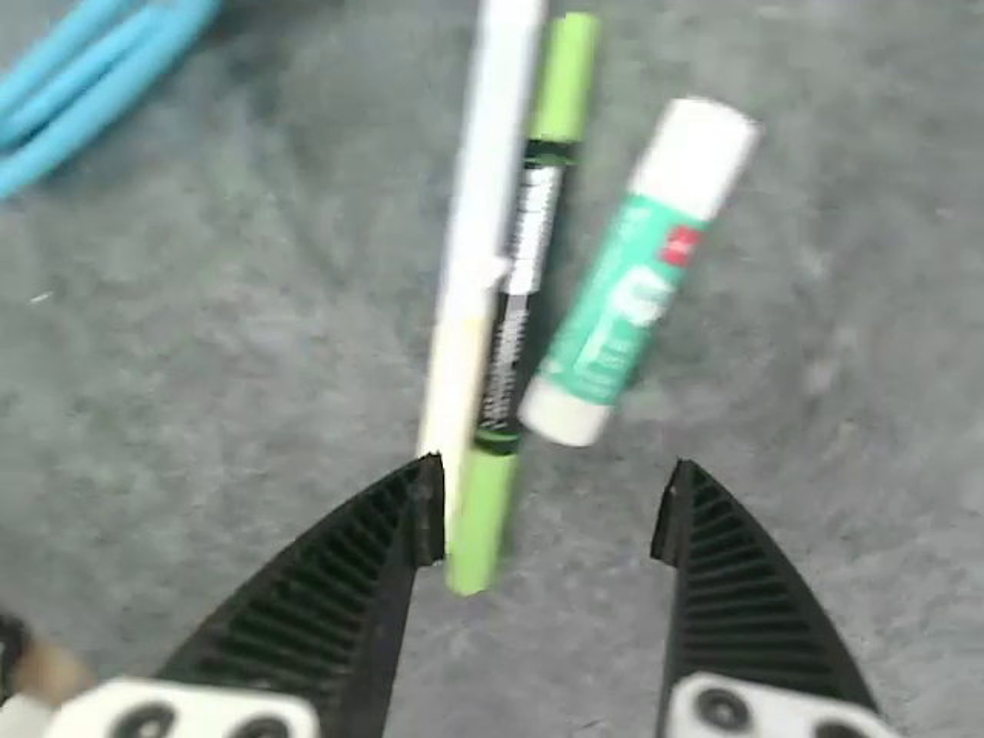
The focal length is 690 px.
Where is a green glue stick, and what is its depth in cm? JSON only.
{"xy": [688, 169], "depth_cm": 15.8}
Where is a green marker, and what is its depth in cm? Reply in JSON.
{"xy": [565, 83], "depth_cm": 15.7}
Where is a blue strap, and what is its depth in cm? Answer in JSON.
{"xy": [111, 46], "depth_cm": 13.2}
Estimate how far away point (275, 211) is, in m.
0.161
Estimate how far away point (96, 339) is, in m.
0.165
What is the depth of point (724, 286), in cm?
18.2
